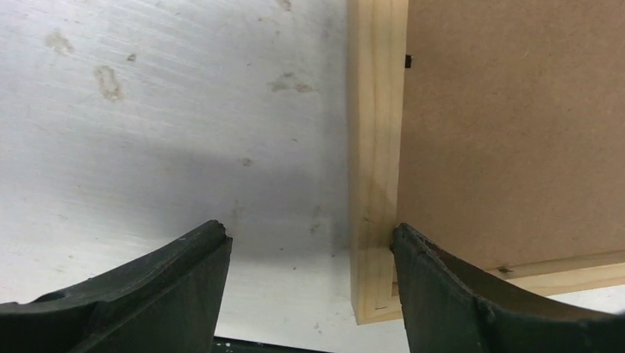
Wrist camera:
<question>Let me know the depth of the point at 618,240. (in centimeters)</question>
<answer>18 centimeters</answer>
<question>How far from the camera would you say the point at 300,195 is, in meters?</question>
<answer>0.15 meters</answer>
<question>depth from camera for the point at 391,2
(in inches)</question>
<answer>4 inches</answer>
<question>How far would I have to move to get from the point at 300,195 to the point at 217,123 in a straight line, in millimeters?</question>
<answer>43 millimeters</answer>
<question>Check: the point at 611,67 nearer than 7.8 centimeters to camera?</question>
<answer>no</answer>
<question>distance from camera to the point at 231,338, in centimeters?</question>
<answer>18 centimeters</answer>
